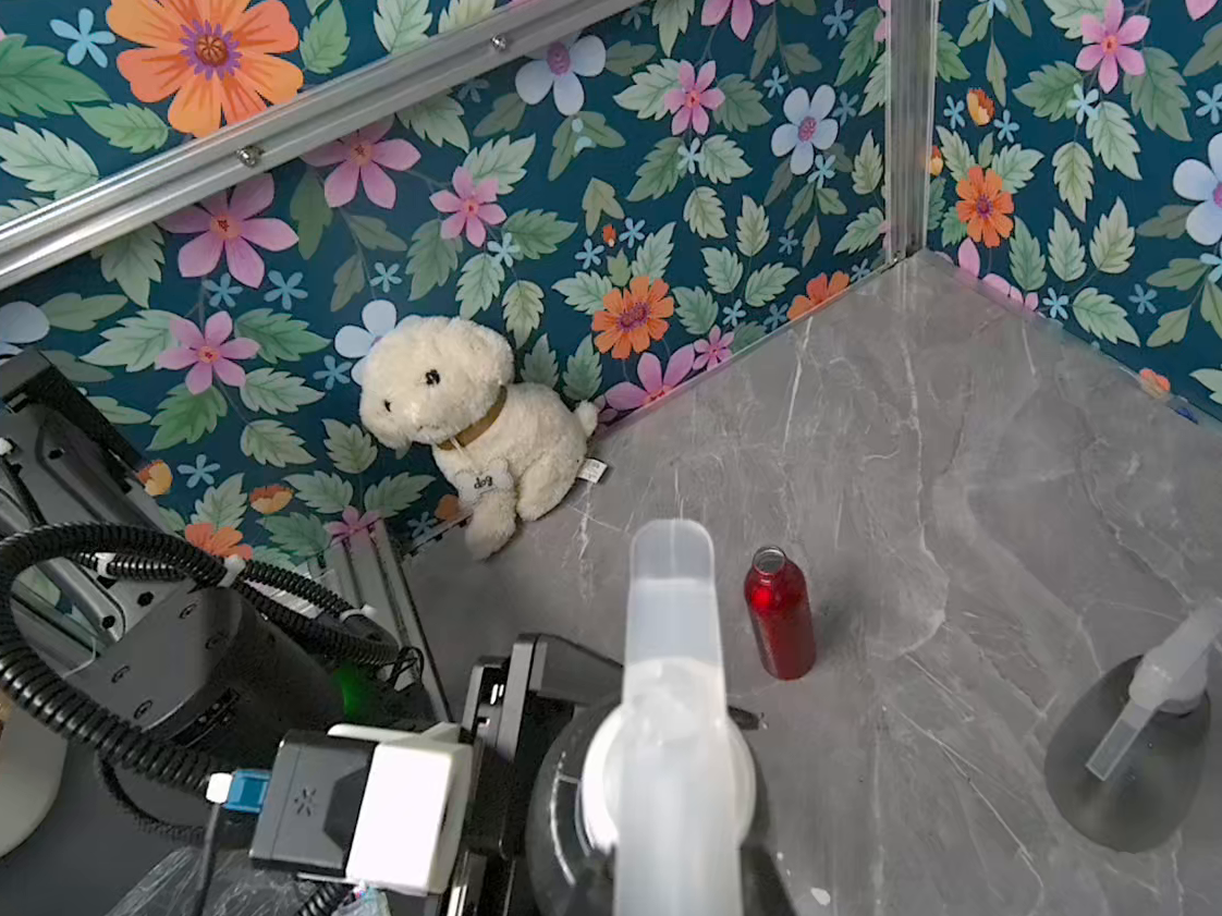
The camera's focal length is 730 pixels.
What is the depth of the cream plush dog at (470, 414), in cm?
68.5
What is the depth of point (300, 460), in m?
0.745
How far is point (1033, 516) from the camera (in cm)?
65.1
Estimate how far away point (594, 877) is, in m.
0.081
